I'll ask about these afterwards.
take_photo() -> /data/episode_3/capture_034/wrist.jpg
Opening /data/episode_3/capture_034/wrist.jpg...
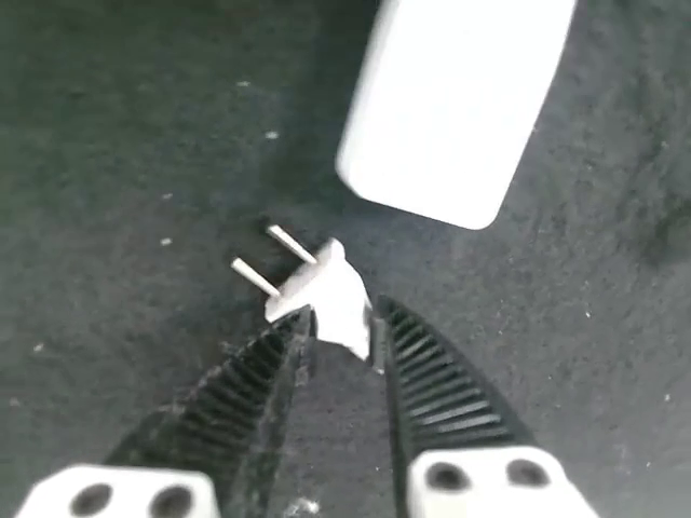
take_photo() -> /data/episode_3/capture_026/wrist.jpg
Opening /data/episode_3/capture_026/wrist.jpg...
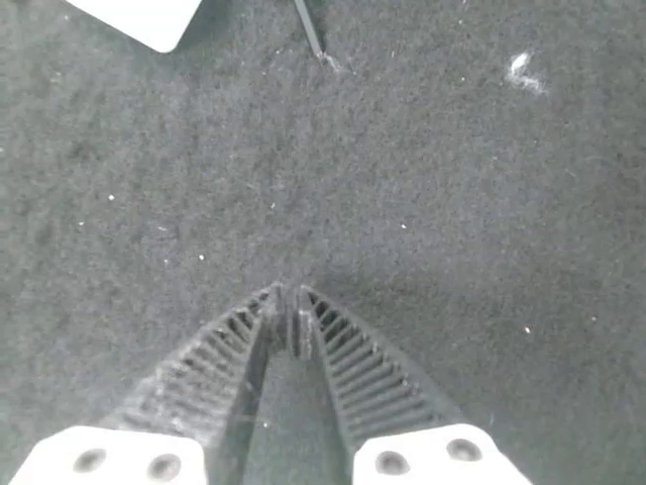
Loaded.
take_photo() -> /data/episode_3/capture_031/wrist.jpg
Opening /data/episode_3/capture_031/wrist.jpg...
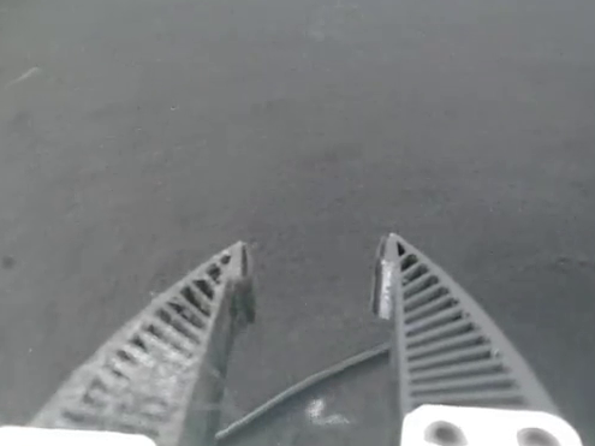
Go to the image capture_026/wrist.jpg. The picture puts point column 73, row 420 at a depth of 13.2 centimeters.
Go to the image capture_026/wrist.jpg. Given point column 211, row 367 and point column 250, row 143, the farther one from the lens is point column 250, row 143.
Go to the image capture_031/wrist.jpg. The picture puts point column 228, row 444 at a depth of 18.7 centimeters.
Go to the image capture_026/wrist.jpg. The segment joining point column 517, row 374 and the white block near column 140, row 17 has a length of 14.9 centimeters.
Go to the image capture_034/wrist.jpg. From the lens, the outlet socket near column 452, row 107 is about 9.4 centimeters away.
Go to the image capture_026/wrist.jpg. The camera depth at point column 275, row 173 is 13.5 centimeters.
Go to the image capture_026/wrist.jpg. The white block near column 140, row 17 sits 13.5 centimeters from the camera.
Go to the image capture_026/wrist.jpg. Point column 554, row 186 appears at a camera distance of 13.6 centimeters.
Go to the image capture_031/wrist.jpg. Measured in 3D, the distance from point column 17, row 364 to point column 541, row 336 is 19.2 centimeters.
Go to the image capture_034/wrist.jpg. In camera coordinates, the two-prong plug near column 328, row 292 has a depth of 11.4 centimeters.
